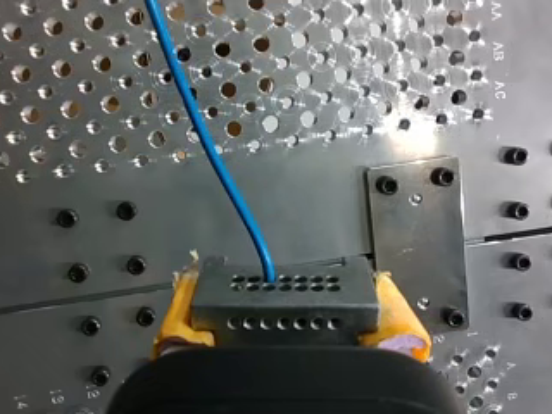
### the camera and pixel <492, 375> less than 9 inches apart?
no

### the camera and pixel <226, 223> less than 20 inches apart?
yes

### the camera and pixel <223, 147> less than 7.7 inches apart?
no

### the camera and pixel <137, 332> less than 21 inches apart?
yes

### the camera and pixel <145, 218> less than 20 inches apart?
yes

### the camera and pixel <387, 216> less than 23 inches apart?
yes

